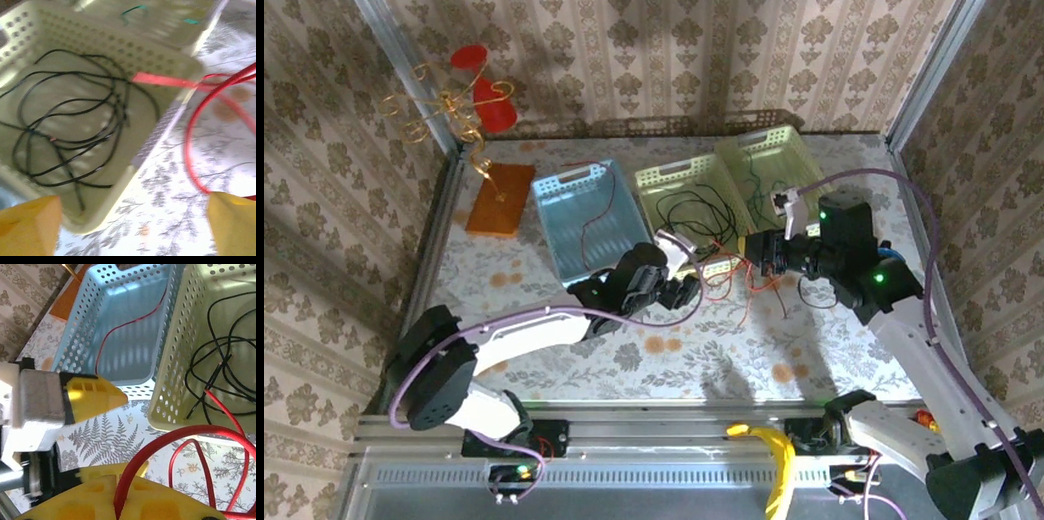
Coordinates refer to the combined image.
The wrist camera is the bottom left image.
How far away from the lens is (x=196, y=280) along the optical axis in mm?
419

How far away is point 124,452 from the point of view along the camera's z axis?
41.5cm

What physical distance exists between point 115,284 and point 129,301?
5.4 cm

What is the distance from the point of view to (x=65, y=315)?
646 mm

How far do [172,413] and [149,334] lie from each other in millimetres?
188

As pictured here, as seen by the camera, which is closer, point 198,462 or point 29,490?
point 29,490

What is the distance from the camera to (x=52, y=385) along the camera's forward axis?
17.0 cm

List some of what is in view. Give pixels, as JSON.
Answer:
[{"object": "thin red strand", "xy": [136, 320]}, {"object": "red cable", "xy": [214, 429]}]

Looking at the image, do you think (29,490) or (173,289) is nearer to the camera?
(29,490)

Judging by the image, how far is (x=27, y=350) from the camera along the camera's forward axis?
70.5 cm

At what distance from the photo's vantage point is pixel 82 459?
450 mm

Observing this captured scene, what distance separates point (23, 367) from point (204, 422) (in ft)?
0.91

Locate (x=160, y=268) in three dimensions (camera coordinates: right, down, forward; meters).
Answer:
(0.064, -0.240, 0.514)

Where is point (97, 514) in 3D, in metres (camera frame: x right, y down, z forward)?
(-0.008, 0.031, 0.067)

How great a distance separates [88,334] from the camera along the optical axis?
544 millimetres

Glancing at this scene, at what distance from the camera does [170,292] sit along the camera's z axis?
40.2 cm

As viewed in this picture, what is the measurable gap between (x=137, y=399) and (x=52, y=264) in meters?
0.59

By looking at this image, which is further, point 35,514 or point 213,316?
point 213,316
